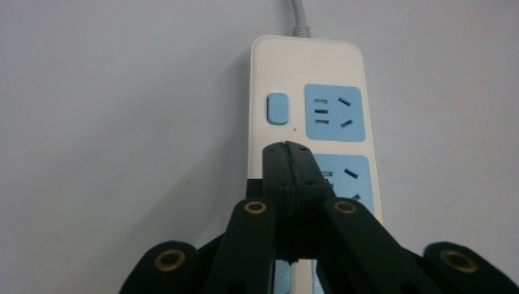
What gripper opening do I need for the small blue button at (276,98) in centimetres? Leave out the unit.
1.2

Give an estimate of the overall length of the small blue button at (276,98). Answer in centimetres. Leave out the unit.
1.8

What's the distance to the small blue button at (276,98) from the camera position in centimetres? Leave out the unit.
15.1

